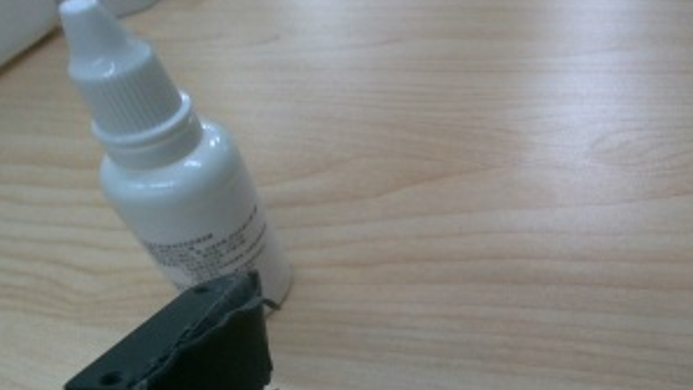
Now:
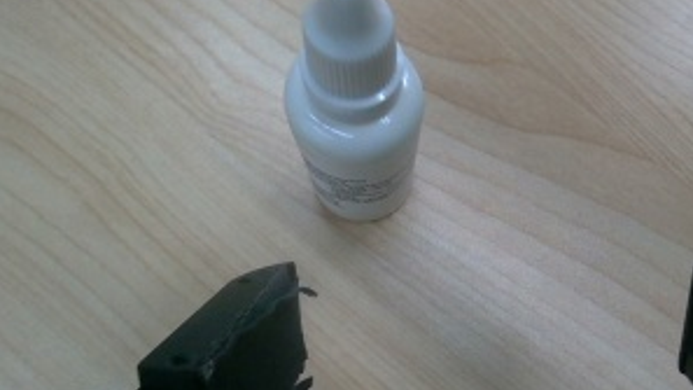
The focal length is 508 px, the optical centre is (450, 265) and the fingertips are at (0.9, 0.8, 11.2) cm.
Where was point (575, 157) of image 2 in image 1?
[432, 193]
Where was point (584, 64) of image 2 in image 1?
[407, 137]
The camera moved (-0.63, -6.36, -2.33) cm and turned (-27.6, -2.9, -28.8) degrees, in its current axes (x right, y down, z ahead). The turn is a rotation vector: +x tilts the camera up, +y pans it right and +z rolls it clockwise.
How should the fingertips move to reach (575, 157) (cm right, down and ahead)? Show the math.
In image 1: (432, 193)
Lens distortion: small
With the camera's turn undone = (432, 193) rotated by (27.6, 2.9, 28.8) degrees = (571, -80)
Parallax in y = -80 - 157 = -237 px
Pixels from centre = -80 - 265 = -345 px
Depth = (focal length · move down - pixels from centre · move ahead) / parallax = (508 · (-6.36) - (-345) · (-2.33)) / (-237) = (-3230.88 - 803.85) / (-237) = -4034.73 / (-237) = 17.0 cm
Right of the camera = (x - centre x) · depth / focal length = (575 - 450) · 17.0 / 508 = 4.2 cm
Down from the camera = (y - centre y) · depth / focal length = (157 - 265) · 17.0 / 508 = -3.6 cm
Offset = (right, down, depth) - fingertips = (4.2, -3.6, 17.0) - (0.9, 0.8, 11.2) = (3.3, -4.4, 5.8) cm
Is that point where the fingertips would close? no
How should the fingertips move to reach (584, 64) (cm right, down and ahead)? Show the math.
In image 1: (407, 137)
Lens distortion: small
With the camera's turn undone = (407, 137) rotated by (27.6, 2.9, 28.8) degrees = (584, -176)
Parallax in y = -176 - 64 = -240 px
Pixels from centre = -176 - 265 = -441 px
Depth = (focal length · move down - pixels from centre · move ahead) / parallax = (508 · (-6.36) - (-441) · (-2.33)) / (-240) = (-3230.88 - 1027.53) / (-240) = -4258.41 / (-240) = 17.7 cm
Right of the camera = (x - centre x) · depth / focal length = (584 - 450) · 17.7 / 508 = 4.7 cm
Down from the camera = (y - centre y) · depth / focal length = (64 - 265) · 17.7 / 508 = -7.0 cm
Offset = (right, down, depth) - fingertips = (4.7, -7.0, 17.7) - (0.9, 0.8, 11.2) = (3.8, -7.8, 6.5) cm
Is that point where the fingertips would close? no
